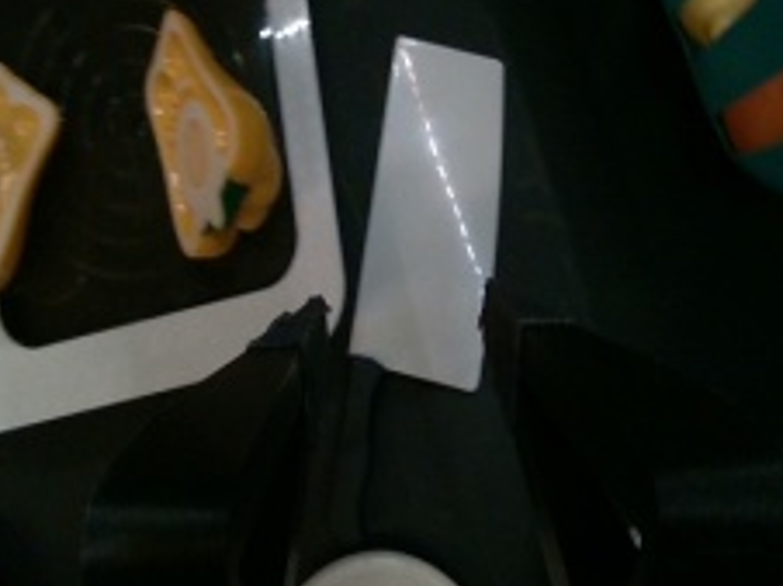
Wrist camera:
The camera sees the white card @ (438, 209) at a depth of 20.8 centimetres.
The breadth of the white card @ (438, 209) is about 4.7 centimetres.
